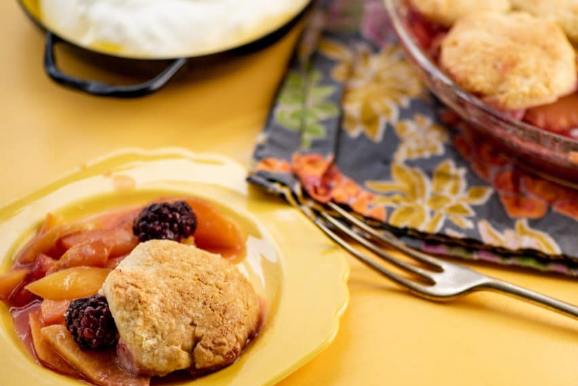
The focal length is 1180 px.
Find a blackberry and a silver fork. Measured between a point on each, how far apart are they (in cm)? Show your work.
Blackberry: at (165, 222), depth ≈ 44.0 cm
Silver fork: at (471, 279), depth ≈ 45.4 cm
Difference across the image ≈ 11.7 cm
Depth difference = 45.4 - 44.0 = 1.4 cm
Total distance = sqrt(difference across the image^2 + depth difference^2) = sqrt(11.7^2 + 1.4^2) = 11.8 cm
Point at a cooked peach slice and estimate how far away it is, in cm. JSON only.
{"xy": [94, 363], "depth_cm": 40.8}
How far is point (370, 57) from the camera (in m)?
0.572
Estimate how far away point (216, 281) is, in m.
0.421
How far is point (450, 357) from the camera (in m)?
0.440
